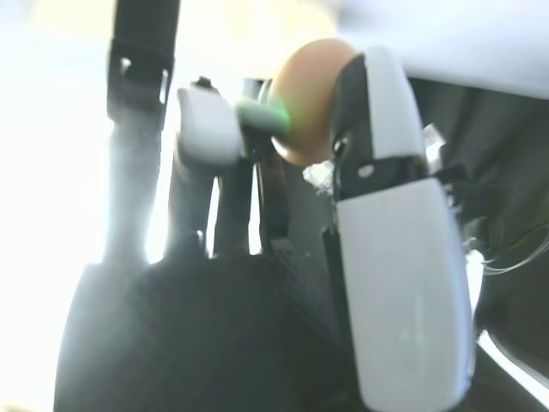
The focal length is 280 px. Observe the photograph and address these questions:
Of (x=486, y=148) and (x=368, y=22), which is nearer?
(x=368, y=22)

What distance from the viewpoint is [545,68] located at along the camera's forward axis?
29.4cm

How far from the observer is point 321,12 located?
24.8 cm

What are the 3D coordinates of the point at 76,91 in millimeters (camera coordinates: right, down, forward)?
(-273, -178, 359)

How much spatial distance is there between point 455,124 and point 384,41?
460 millimetres

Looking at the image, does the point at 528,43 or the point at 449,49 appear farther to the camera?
the point at 449,49

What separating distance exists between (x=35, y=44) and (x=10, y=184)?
174 mm

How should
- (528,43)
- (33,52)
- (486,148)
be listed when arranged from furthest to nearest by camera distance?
(486,148) → (33,52) → (528,43)

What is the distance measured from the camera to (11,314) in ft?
1.209

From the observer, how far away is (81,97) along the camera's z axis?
0.366 m

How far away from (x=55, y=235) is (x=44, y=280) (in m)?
0.070

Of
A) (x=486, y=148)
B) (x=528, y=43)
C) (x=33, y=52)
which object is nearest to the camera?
(x=528, y=43)

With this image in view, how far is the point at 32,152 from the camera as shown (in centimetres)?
33.8

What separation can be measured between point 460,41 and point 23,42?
1.572 ft

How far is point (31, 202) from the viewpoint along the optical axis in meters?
0.355

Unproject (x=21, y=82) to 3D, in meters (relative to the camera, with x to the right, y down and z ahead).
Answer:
(-0.302, -0.164, 0.301)

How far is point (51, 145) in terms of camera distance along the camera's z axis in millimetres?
355

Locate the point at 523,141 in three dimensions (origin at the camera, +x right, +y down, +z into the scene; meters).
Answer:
(0.575, -0.186, 0.600)

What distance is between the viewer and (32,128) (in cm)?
32.9

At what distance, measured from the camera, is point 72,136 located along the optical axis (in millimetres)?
374

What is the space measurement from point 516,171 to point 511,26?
59.8 centimetres

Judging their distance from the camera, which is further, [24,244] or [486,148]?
[486,148]

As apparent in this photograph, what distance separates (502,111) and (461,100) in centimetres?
9.1
